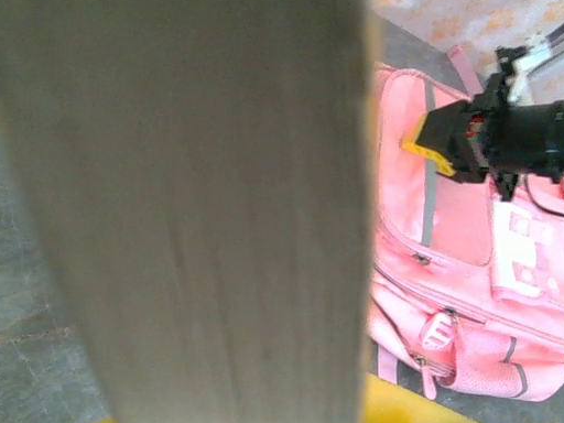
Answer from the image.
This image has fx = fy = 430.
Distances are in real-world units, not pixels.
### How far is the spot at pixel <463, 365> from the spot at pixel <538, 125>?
It comes to 23.2 cm.

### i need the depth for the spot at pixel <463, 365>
About 41.9 cm.

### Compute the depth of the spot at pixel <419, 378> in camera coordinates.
Roughly 43.7 cm.

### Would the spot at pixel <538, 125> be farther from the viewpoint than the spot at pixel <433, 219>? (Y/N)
N

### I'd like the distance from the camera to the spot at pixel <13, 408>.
About 24.3 cm.

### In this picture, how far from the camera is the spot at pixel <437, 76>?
I'd estimate 75.6 cm.

